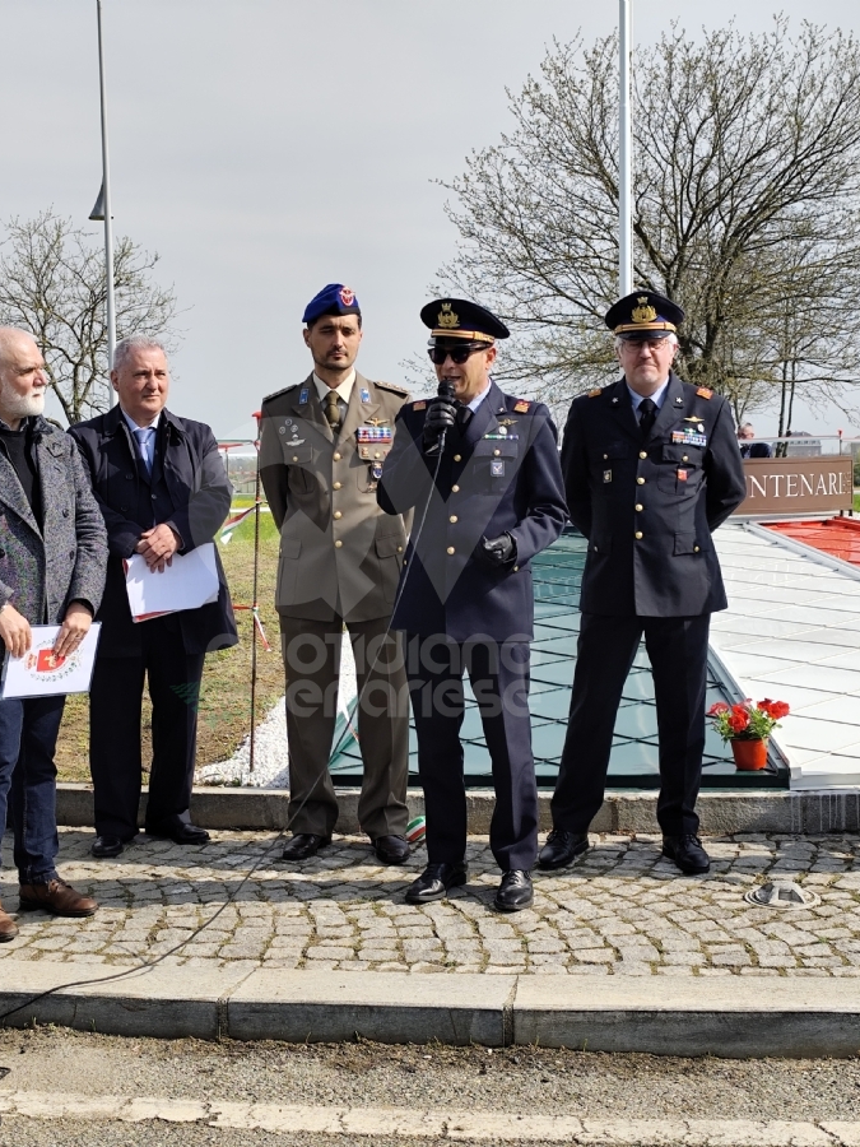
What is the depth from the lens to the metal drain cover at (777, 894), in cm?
497.7
